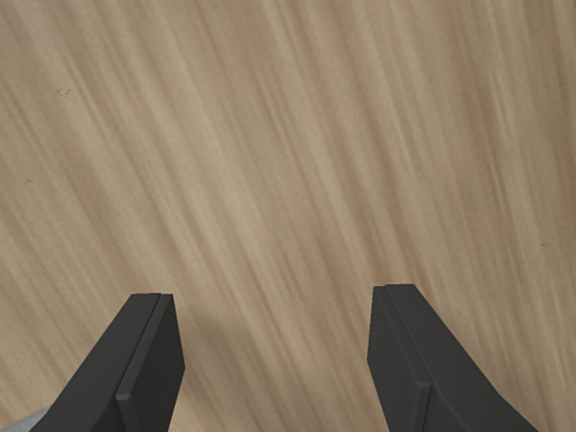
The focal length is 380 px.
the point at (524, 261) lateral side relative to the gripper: right
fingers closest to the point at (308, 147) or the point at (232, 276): the point at (232, 276)
